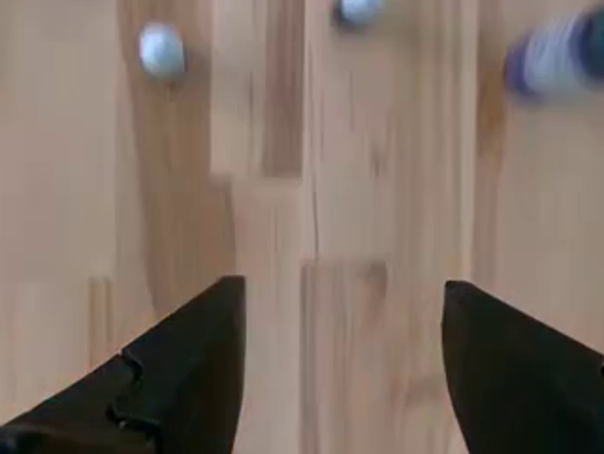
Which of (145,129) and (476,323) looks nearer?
(476,323)

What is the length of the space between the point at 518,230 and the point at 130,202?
0.639 ft

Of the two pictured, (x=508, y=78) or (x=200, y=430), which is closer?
(x=200, y=430)

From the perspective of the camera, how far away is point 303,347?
11.96 inches

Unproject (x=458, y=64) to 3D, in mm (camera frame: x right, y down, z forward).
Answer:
(78, -81, 303)

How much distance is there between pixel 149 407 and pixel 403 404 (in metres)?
0.270

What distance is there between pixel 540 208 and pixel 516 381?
0.848ft

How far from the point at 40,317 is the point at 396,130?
0.192m

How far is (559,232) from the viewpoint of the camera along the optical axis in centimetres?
31.8

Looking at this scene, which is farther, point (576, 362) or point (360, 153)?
point (360, 153)

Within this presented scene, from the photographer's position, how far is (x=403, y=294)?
1.013ft

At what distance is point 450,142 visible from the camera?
0.306 meters

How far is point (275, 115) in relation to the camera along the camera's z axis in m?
0.293

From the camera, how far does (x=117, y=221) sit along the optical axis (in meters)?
0.286

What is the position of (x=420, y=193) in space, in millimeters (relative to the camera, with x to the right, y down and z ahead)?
(59, -17, 306)

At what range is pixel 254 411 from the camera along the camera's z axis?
30.3cm

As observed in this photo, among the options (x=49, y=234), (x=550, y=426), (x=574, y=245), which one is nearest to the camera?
(x=550, y=426)

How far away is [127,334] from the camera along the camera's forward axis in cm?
29.2

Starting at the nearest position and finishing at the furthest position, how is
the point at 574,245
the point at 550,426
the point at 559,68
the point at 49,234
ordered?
1. the point at 550,426
2. the point at 559,68
3. the point at 49,234
4. the point at 574,245

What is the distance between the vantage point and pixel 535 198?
1.032 ft

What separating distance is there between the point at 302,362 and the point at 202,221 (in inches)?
3.36

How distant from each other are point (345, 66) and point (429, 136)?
2.15 inches

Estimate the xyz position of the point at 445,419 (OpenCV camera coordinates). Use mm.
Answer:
(74, 99, 318)
